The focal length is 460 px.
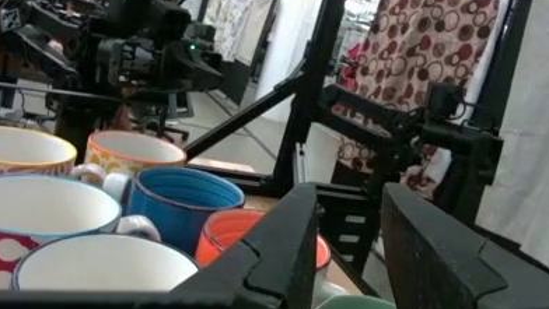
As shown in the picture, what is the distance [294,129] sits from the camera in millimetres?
840

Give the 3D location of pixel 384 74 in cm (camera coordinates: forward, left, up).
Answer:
(307.8, -76.8, 55.5)

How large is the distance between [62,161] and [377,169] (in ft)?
2.368

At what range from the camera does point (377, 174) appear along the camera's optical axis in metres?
0.961

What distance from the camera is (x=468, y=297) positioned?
0.197 feet

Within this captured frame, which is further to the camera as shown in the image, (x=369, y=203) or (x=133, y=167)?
(x=369, y=203)

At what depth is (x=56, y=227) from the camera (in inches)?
10.46

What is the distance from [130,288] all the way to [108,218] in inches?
2.43

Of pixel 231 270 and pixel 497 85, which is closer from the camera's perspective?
pixel 231 270

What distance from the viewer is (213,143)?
2.608ft

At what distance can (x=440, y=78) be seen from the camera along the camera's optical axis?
8.930 feet

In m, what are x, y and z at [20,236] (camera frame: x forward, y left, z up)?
(0.240, 0.126, -0.041)

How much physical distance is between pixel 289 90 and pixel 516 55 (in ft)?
6.840

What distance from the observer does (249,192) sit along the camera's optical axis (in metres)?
0.854

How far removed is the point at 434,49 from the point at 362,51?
0.729 metres

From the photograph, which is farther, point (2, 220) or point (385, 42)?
point (385, 42)

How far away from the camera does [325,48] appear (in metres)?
0.807

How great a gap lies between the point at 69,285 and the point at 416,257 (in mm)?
190

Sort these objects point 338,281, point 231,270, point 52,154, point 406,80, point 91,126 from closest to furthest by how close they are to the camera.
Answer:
1. point 231,270
2. point 52,154
3. point 338,281
4. point 91,126
5. point 406,80

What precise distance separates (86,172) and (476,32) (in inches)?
104.33

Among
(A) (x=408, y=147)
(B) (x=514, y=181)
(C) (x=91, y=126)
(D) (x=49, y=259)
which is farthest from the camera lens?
(B) (x=514, y=181)

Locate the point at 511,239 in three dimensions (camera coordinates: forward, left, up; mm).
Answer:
(2345, -1269, -457)

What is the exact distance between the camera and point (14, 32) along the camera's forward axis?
81.7cm
